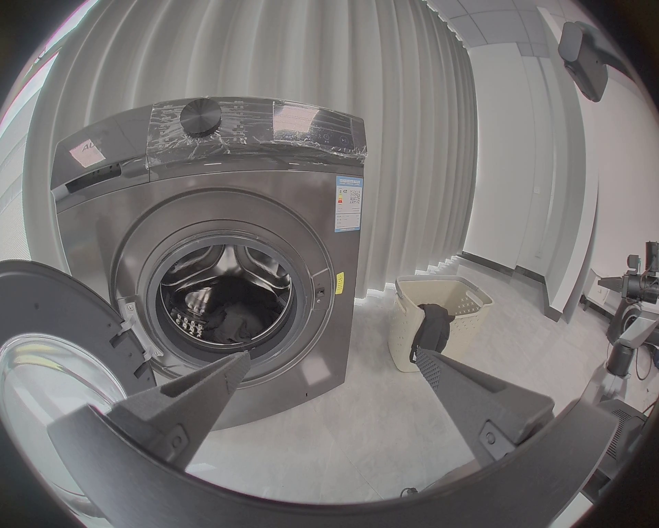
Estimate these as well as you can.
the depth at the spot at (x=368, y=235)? 39.5 in
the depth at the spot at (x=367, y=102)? 28.2 in
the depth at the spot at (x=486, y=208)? 64.2 in
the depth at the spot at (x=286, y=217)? 11.8 in
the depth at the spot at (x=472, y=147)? 54.2 in
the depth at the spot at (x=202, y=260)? 19.3 in
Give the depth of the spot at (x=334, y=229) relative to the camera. 13.9 in
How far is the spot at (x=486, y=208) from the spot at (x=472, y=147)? 28.2 in
